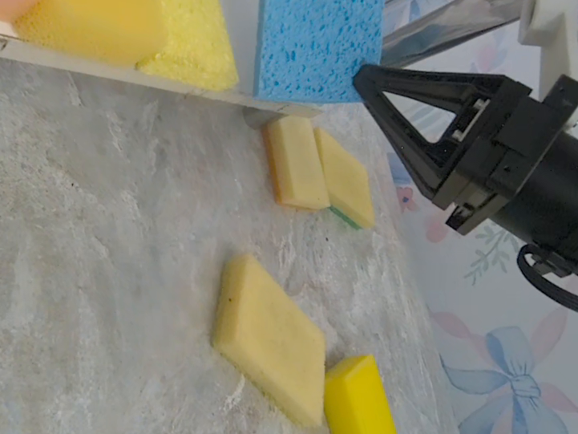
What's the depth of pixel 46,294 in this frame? Approximately 256 mm.
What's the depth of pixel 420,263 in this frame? Pixel 420,263 sits about 882 mm away.
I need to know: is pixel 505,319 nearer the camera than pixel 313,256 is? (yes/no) No
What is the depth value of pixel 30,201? It's about 259 mm away.
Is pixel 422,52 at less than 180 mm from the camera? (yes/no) No
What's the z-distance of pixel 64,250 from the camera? Roughly 272 mm from the viewpoint.
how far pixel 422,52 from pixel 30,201 306 mm
